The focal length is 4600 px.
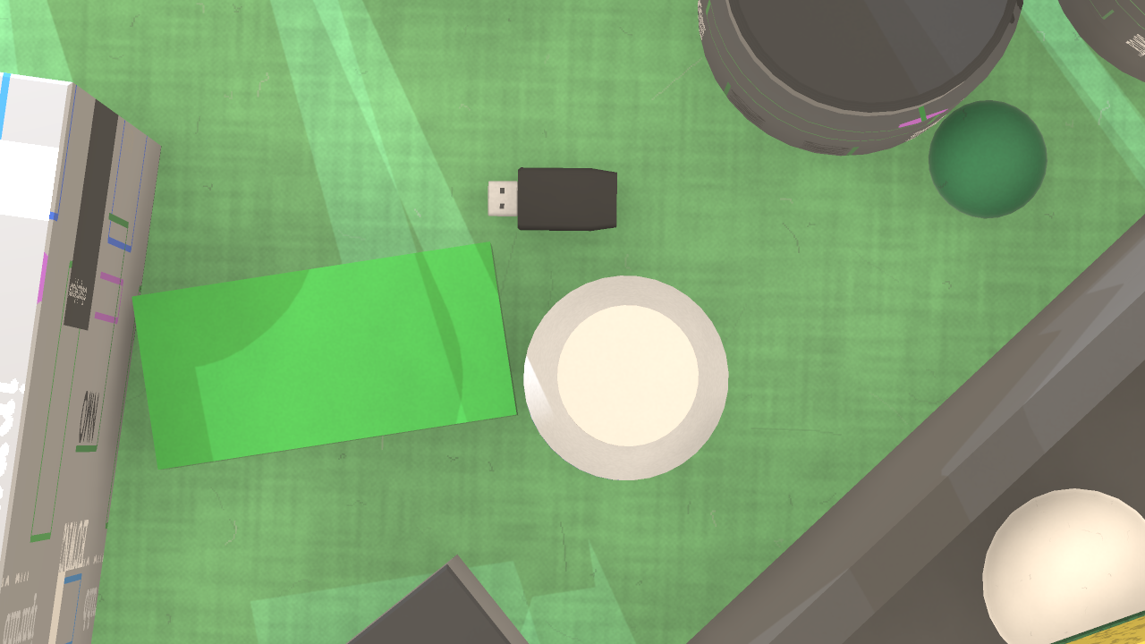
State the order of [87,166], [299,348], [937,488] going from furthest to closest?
[299,348], [87,166], [937,488]

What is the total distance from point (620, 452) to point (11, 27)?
0.649ft

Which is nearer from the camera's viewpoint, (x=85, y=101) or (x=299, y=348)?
(x=85, y=101)

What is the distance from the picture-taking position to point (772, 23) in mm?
979

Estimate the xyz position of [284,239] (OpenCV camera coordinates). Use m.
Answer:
(-0.068, -0.020, 1.089)

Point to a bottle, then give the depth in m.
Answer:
(625, 377), 0.977 m

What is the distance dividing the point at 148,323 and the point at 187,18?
0.079 m

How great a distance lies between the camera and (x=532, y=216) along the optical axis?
42.58 inches

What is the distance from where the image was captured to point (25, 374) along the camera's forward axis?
894 mm

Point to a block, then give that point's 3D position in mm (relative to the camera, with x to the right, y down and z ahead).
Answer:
(325,356), at (-57, 8, 1060)

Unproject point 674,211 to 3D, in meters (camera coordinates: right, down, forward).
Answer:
(0.024, -0.026, 1.089)

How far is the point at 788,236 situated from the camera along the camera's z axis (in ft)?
3.574

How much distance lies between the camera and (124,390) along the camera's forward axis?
1.083m

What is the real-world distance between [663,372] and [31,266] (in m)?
0.150

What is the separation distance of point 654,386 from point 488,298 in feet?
0.306

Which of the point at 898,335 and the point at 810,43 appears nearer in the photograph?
the point at 810,43

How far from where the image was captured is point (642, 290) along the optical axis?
1.004 m

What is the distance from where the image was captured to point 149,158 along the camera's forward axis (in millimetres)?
1066

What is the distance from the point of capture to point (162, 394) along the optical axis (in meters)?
1.060
